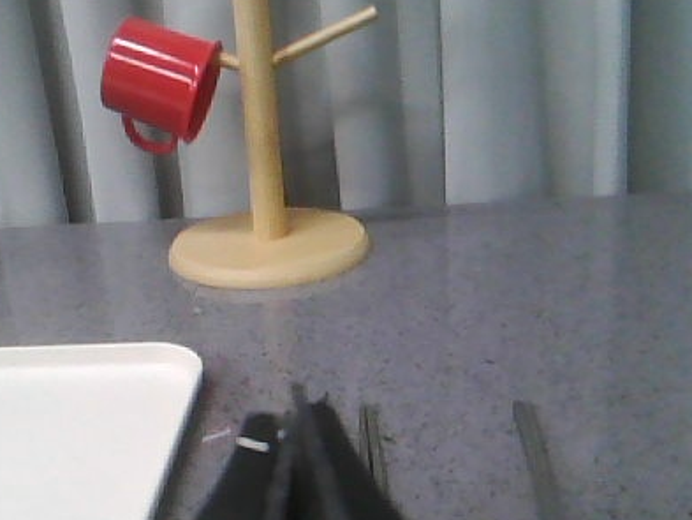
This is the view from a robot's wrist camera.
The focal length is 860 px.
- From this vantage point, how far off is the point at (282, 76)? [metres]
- Close to 0.705 metres.
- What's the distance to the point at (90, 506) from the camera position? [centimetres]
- The camera is 36.0 centimetres from the point at (90, 506).
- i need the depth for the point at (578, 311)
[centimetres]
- Maybe 52.3 centimetres.
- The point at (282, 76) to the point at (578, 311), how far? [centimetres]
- Around 31.7 centimetres.
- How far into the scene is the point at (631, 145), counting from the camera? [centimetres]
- I'd say 73.3 centimetres.
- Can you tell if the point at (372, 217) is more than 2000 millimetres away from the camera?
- no
